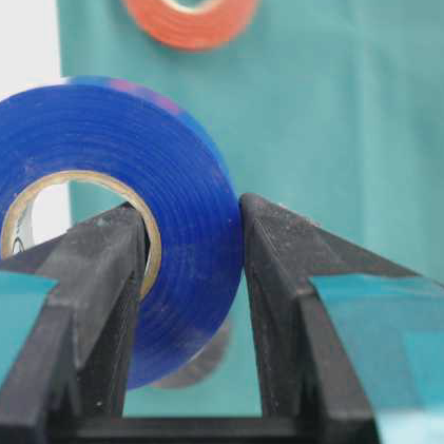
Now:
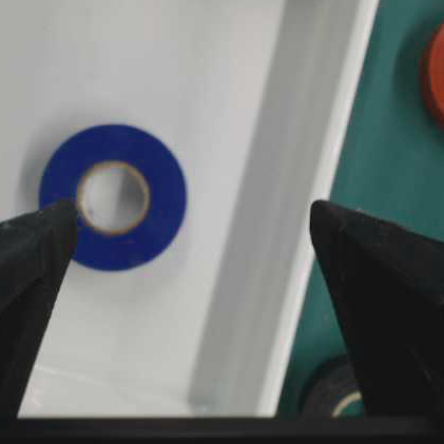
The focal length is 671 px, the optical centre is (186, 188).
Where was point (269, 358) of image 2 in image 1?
hidden
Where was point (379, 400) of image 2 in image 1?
on the gripper
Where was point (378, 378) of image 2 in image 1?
on the gripper
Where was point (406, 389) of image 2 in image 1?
on the gripper
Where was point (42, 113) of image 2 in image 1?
out of view
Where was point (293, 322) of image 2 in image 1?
hidden
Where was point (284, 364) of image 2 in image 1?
hidden
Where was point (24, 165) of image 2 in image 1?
out of view
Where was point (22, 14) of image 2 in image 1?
out of view
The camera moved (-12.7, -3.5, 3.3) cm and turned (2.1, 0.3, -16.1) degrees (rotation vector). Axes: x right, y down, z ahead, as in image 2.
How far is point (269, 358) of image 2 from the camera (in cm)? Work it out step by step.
Match in image 1: hidden, so can't triangulate
Depth by eye ≈ 32.0 cm
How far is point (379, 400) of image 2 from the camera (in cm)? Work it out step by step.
Match in image 1: it moves with the camera, so can't triangulate
Depth by eye ≈ 12.6 cm
